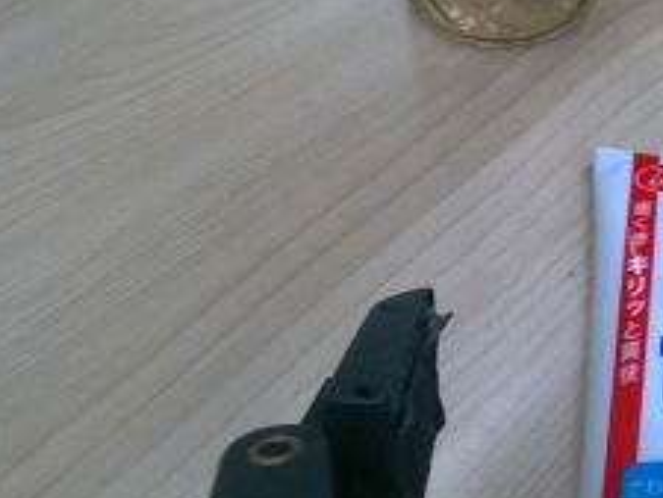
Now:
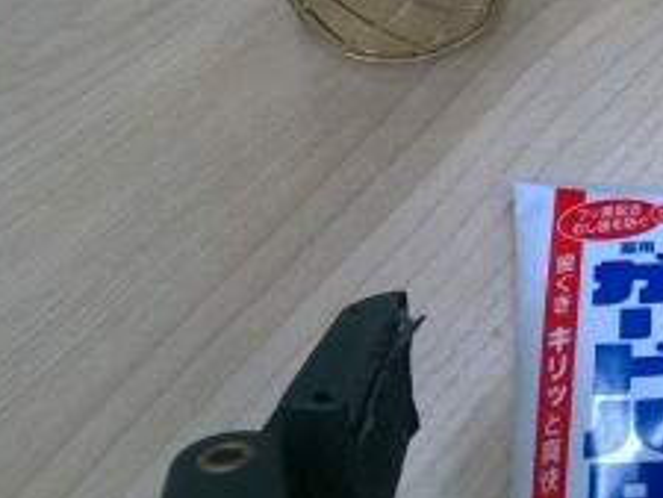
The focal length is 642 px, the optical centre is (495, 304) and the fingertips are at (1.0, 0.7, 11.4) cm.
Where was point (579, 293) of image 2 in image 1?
[654, 231]
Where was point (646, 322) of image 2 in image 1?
out of view
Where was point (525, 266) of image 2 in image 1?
[604, 213]
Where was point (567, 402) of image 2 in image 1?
[645, 312]
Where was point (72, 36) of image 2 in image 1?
[209, 3]
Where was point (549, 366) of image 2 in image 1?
[629, 285]
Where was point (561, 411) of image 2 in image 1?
[639, 319]
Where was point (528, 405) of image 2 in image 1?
[608, 319]
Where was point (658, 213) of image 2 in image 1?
out of view
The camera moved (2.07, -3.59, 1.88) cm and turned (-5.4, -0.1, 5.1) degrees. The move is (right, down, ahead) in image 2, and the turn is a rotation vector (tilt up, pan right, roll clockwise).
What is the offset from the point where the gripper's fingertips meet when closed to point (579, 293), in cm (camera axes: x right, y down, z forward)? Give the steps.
Match in image 1: (654, 231)
Lens distortion: small
Without the rotation = (654, 231) rotated by (5.4, 0.1, -5.1) degrees = (648, 155)
Shift in y = 155 − 293 = -138 px
Pixels from centre = 155 − 304 = -149 px
Depth = (focal length × move down − pixels from centre × move ahead) ÷ shift = (642 × (-3.59) − (-149) × 1.88) ÷ (-138) = (-2304.78 − (-280.12)) ÷ (-138) = -2024.66 ÷ (-138) = 14.7 cm
Right of the camera = (x − centre x) × depth ÷ focal length = (579 − 495) × 14.7 ÷ 642 = 1.9 cm
Down from the camera = (y − centre y) × depth ÷ focal length = (293 − 304) × 14.7 ÷ 642 = -0.3 cm
Offset = (right, down, depth) − fingertips = (1.9, -0.3, 14.7) − (1.0, 0.7, 11.4) = (0.9, -1.0, 3.3) cm
Would closing now pinch that exact spot? no
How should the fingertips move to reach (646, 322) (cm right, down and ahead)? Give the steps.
Match in image 1: out of view, so can't triangulate
Estimated depth ≈ 14.2 cm
Right of the camera = (x − centre x) × depth ÷ focal length = (646 − 495) × 14.2 ÷ 642 = 3.3 cm
Down from the camera = (y − centre y) × depth ÷ focal length = (322 − 304) × 14.2 ÷ 642 = 0.4 cm
Offset = (right, down, depth) − fingertips = (3.3, 0.4, 14.2) − (1.0, 0.7, 11.4) = (2.3, -0.3, 2.8) cm
Would closing now pinch that exact spot? no
